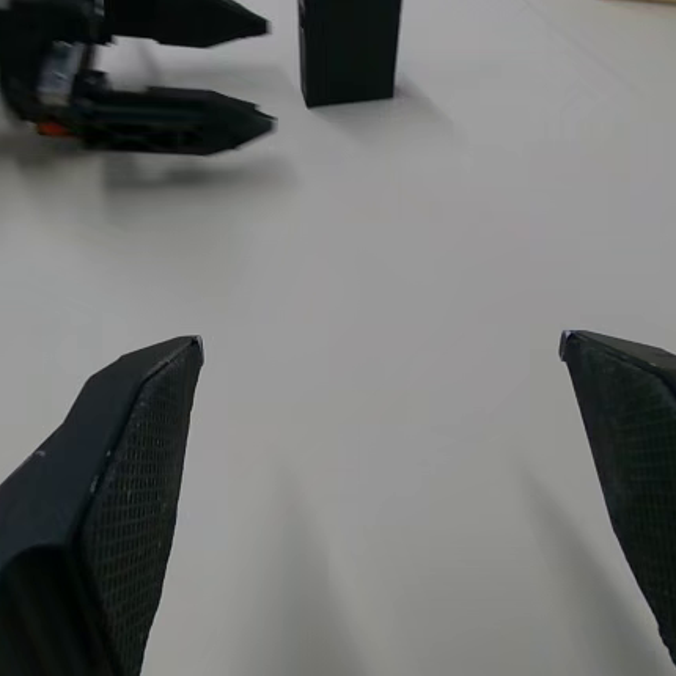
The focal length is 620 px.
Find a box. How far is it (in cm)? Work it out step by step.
Position in the image: (348, 36)
Edges: (298, 40), (397, 37)
Apparent size = √((397 − 298)² + (40 − 37)²) = 99 px
True size ≈ 4.7 cm
Depth = focal length × true size ÷ apparent size = 620 × 4.7 ÷ 99 = 29.4 cm
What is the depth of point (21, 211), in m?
0.259
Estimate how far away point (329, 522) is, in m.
0.171
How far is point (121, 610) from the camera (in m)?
0.066
